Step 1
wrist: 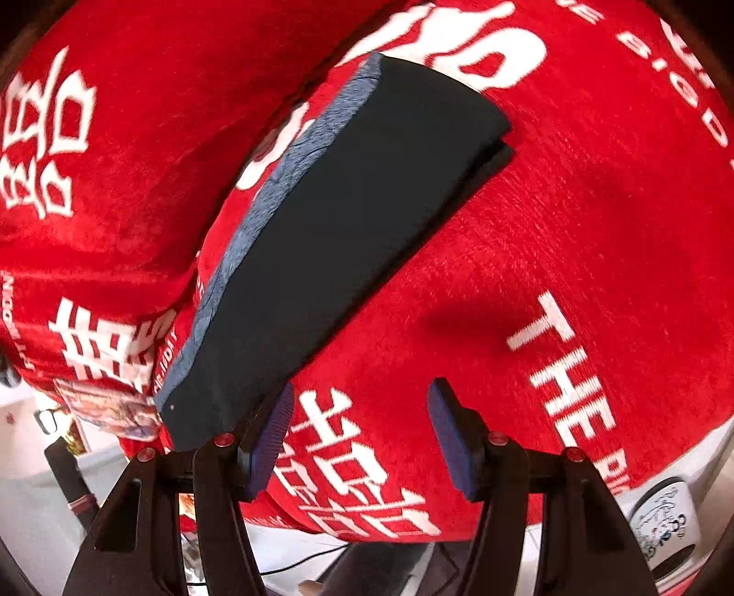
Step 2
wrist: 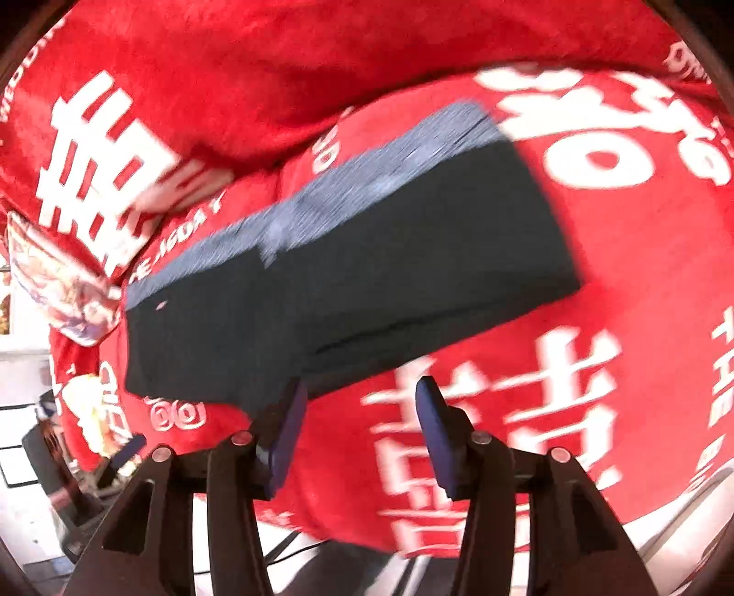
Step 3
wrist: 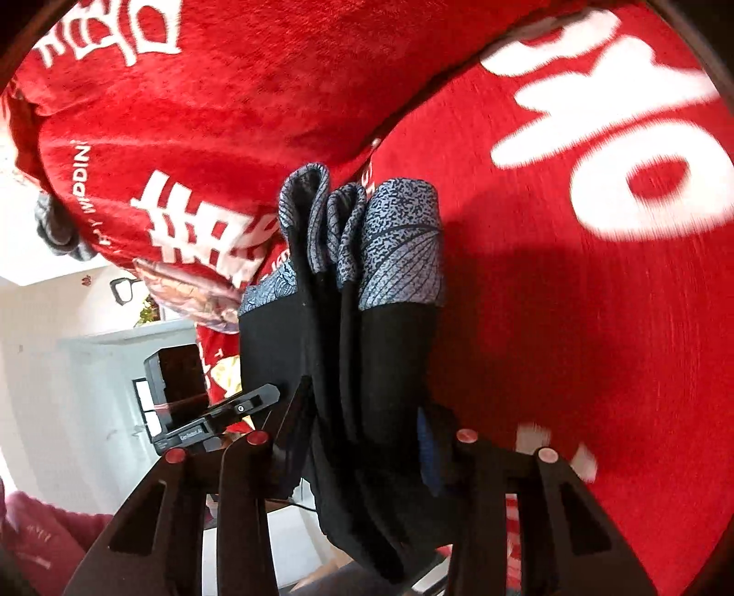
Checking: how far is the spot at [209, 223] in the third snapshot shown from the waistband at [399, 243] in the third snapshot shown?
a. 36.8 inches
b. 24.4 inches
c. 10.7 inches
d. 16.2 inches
d. 16.2 inches
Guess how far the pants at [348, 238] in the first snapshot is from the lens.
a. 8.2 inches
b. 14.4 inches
a. 8.2 inches
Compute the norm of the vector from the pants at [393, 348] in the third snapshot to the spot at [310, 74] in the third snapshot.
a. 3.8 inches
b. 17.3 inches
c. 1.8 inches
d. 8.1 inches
d. 8.1 inches
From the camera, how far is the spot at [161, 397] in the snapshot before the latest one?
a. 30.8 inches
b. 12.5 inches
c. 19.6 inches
b. 12.5 inches
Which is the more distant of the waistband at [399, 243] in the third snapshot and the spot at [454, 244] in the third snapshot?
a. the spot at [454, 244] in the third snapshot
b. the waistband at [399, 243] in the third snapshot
a. the spot at [454, 244] in the third snapshot
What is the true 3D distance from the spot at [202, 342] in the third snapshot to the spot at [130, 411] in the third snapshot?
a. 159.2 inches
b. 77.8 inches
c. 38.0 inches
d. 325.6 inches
a. 159.2 inches
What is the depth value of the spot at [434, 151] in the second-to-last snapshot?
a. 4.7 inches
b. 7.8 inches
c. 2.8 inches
b. 7.8 inches
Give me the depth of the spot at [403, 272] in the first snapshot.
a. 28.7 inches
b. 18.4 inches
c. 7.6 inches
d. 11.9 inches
c. 7.6 inches
